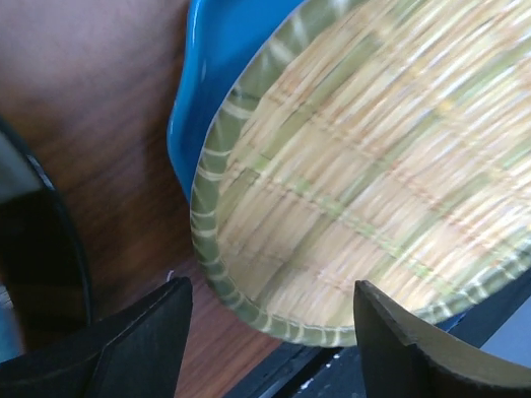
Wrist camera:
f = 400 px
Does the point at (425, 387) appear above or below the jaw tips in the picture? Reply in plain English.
The point at (425, 387) appears below the jaw tips in the picture.
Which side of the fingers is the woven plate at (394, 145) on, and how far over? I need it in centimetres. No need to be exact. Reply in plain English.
I need to move sideways to line up with the woven plate at (394, 145), and the move is 4 centimetres right.
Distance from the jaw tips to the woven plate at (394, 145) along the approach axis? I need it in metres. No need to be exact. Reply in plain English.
Counting only the direction the gripper points, the woven plate at (394, 145) is ahead of the jaw tips by 0.04 metres.
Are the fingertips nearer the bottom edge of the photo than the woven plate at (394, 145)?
Yes.
